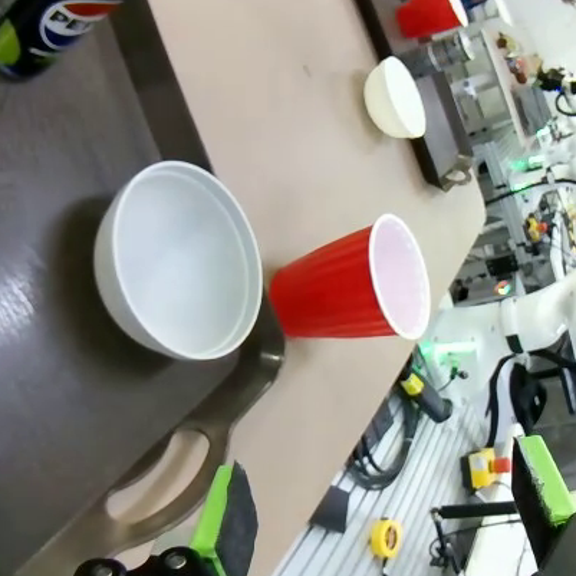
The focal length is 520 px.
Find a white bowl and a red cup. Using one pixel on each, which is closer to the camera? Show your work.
White bowl: pixel (177, 249), depth ~ 30.8 cm
Red cup: pixel (362, 285), depth ~ 35.7 cm
Comparison: 30.8 < 35.7
Closer: white bowl
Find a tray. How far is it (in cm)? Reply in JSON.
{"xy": [33, 407], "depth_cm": 21.7}
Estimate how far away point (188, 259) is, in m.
0.31
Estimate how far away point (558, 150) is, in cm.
248.2
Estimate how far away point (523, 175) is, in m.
2.43
